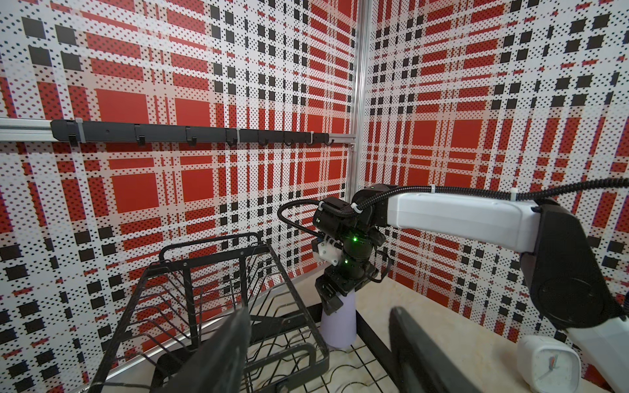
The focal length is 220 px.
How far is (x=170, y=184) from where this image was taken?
0.480 metres

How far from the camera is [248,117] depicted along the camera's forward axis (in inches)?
22.10

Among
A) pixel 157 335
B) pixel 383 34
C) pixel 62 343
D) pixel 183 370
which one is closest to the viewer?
pixel 183 370

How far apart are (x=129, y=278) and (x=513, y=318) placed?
94.8cm

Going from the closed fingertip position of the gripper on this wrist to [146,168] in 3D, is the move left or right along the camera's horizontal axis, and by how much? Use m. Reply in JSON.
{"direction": "left", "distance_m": 0.344}

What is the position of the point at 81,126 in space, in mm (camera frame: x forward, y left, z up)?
(341, 367, 98)

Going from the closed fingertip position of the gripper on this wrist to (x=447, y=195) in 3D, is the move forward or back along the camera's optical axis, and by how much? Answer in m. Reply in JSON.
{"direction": "forward", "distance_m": 0.229}

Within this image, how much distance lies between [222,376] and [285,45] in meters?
0.675

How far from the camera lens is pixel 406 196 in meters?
0.338

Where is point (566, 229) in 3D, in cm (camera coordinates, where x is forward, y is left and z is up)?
(22.8, -25.8, -3.4)

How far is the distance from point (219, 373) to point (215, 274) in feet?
2.043

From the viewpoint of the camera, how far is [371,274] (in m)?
0.443

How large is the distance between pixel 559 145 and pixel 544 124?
5.4 centimetres

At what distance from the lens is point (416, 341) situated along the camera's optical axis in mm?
73

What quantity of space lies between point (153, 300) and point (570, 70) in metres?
1.034

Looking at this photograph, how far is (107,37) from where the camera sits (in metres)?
0.364

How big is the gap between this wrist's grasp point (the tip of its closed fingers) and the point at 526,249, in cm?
30.2

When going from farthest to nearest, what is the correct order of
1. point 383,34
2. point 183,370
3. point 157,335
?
point 383,34 → point 157,335 → point 183,370

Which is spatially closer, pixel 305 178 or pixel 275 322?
pixel 275 322

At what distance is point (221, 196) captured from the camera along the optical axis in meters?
0.569

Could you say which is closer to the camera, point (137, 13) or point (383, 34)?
point (137, 13)

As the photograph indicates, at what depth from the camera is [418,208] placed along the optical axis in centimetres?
33.1

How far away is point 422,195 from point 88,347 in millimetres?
693

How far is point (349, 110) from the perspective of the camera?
32.49 inches

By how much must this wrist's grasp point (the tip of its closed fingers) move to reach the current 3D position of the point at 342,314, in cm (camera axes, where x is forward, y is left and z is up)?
(38.4, -5.4, -19.4)

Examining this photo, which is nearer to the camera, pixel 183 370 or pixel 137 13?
pixel 183 370

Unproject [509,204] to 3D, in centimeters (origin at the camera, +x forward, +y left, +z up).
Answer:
(27.5, -24.0, -1.2)
